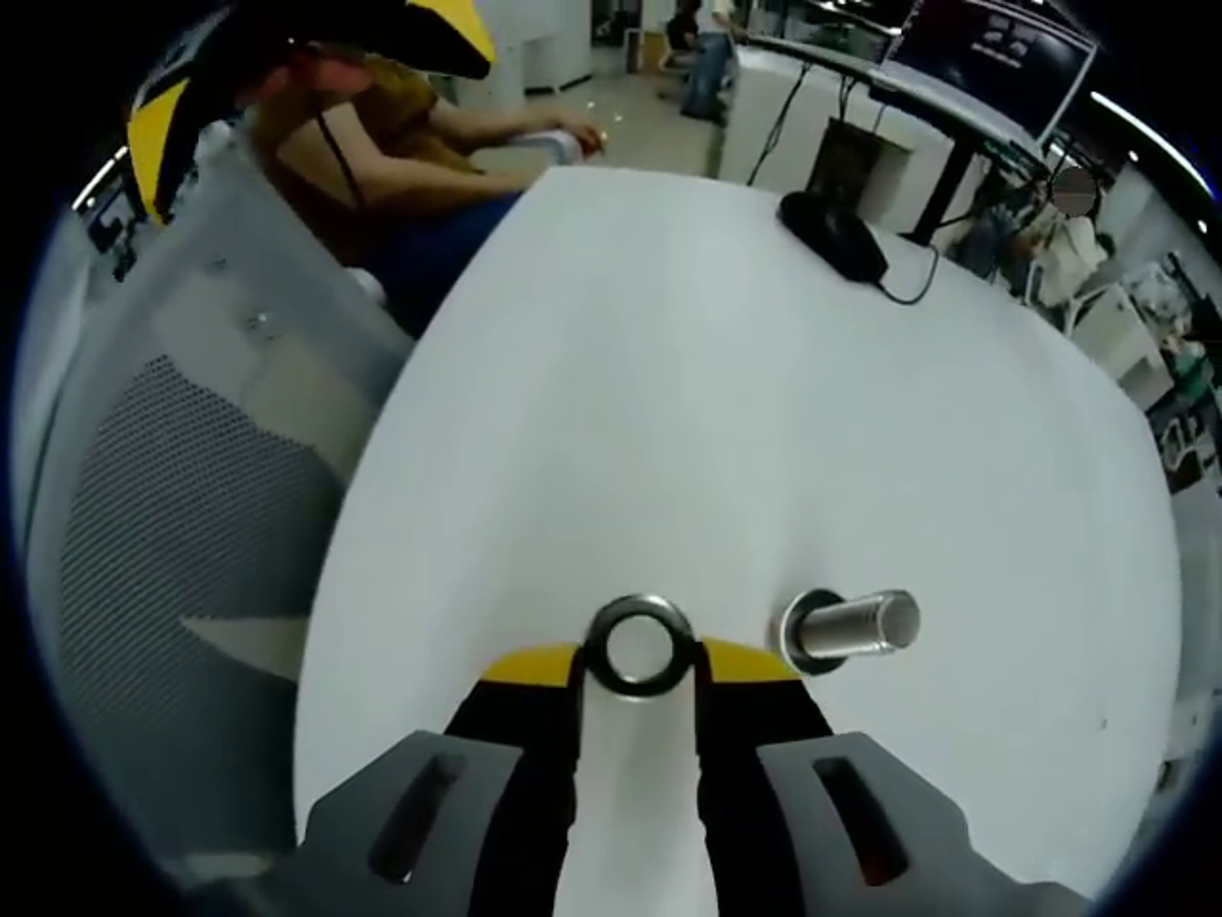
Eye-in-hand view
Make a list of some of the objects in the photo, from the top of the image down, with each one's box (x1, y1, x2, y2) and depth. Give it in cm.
1. black computer mouse: [777, 191, 888, 285]; 24.8 cm
2. silver metal cylinder: [771, 590, 920, 674]; 12.5 cm

